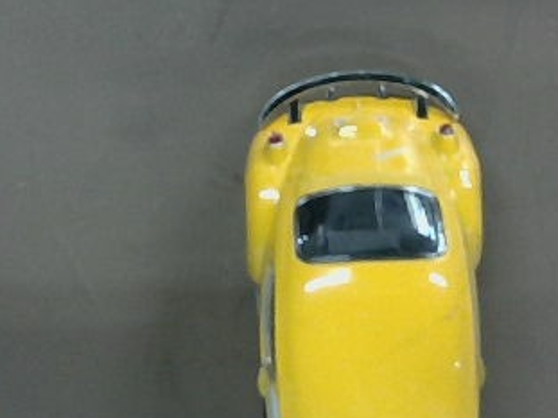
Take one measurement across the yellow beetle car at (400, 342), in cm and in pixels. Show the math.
Real span ≈ 4.1 cm
Edges: (261, 346), (479, 340)
Span in the image = √((479 − 261)² + (346 − 340)²) = 218 px
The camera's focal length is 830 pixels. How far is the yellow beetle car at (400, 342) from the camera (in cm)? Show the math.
Depth = focal length × real span ÷ span in the image = 830 × 4.1 ÷ 218 = 15.6 cm
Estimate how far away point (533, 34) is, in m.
0.18
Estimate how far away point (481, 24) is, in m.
0.18
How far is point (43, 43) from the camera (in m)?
0.18
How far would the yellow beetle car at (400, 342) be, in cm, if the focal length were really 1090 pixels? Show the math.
Depth = focal length × real span ÷ span in the image = 1090 × 4.1 ÷ 218 = 20.5 cm
